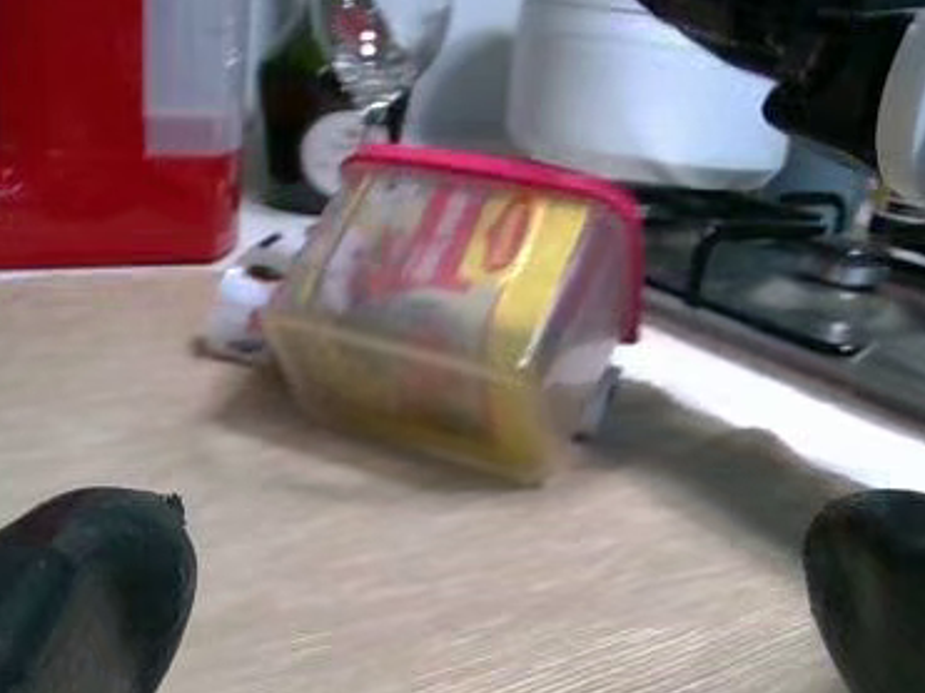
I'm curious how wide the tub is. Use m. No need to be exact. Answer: 0.10 m
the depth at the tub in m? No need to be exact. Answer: 0.26 m
